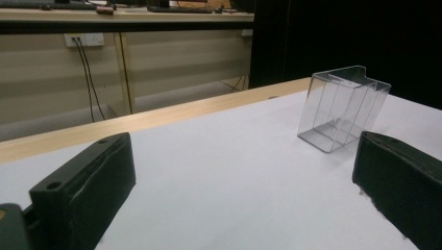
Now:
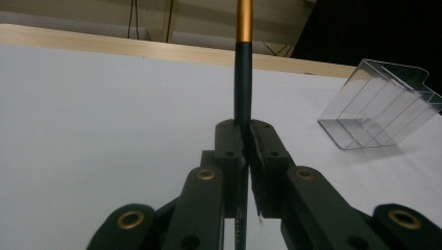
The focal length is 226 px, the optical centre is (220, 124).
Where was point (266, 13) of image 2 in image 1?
[213, 56]
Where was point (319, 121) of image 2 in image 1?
[299, 135]
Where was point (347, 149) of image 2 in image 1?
[332, 151]
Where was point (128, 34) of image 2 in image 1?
[92, 116]
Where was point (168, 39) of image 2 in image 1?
[131, 106]
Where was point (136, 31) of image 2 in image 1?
[99, 110]
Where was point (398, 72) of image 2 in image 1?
[343, 74]
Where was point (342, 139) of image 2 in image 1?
[324, 144]
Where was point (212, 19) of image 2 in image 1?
[167, 76]
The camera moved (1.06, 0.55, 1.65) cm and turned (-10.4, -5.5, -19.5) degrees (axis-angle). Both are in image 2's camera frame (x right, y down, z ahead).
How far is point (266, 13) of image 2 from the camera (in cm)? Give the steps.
Same point in image 1: (213, 56)
Lens distortion: small
With the camera's turn undone = (213, 56) rotated by (10.4, 5.5, 19.5) degrees = (267, 14)
Shift in x = 267 - 266 = 1 px, too small to triangulate
Depth ≈ 154.3 cm
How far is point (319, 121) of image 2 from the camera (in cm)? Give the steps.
Same point in image 1: (299, 135)
Lens distortion: small
With the camera's turn undone = (299, 135) rotated by (10.4, 5.5, 19.5) degrees = (322, 125)
Shift in y = 125 - 121 = 4 px, too small to triangulate
Depth ≈ 31.6 cm
